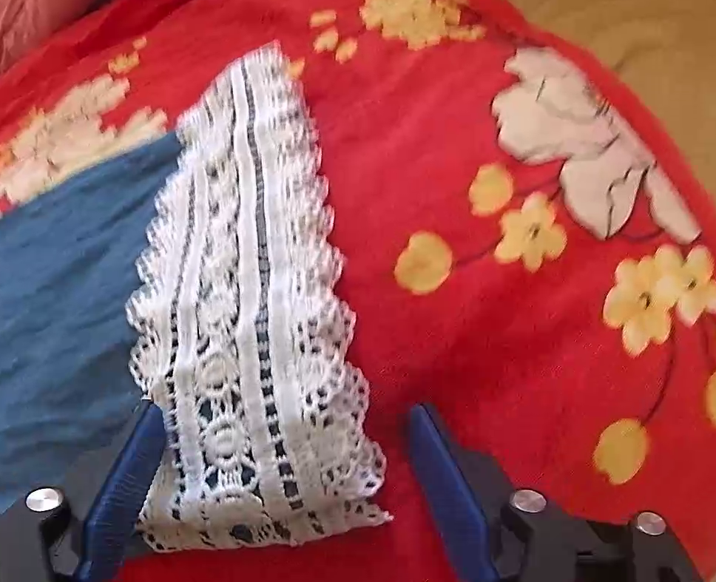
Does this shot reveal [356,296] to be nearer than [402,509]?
No

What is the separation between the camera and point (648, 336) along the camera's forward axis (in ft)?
0.35

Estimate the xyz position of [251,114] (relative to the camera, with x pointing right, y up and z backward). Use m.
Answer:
(-0.042, 0.073, -0.173)

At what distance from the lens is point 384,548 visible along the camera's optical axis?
10.3cm

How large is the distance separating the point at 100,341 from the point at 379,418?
10.0cm

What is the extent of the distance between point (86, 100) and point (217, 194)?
303mm

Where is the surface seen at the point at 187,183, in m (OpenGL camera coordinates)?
(-0.068, 0.044, -0.171)

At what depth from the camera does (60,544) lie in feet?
0.18

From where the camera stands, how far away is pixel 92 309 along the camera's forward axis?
153 mm

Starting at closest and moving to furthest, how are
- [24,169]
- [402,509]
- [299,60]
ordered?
[402,509]
[299,60]
[24,169]

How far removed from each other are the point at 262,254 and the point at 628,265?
109mm

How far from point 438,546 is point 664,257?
105 millimetres

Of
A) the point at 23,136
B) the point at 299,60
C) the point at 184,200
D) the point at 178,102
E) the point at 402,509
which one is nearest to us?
the point at 402,509

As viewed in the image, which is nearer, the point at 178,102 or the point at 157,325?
the point at 157,325

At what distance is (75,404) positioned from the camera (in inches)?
5.13

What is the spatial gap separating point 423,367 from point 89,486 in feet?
0.28

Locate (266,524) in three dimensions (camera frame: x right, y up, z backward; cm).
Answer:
(-2.1, -5.7, -9.8)

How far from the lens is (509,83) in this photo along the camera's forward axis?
0.553ft

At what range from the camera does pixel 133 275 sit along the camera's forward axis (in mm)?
153

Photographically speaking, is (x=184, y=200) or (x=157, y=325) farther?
(x=184, y=200)

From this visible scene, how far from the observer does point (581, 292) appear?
0.12 metres

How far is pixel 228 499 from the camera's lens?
0.10 meters

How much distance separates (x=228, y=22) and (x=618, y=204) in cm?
34.0
